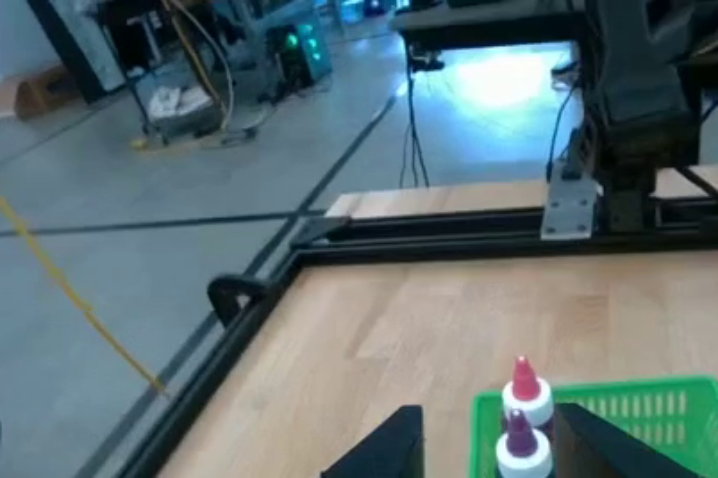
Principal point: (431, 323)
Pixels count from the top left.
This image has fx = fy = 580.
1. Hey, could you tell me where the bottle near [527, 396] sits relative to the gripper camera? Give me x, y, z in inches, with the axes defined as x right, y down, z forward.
[2.0, 1.5, 12.0]
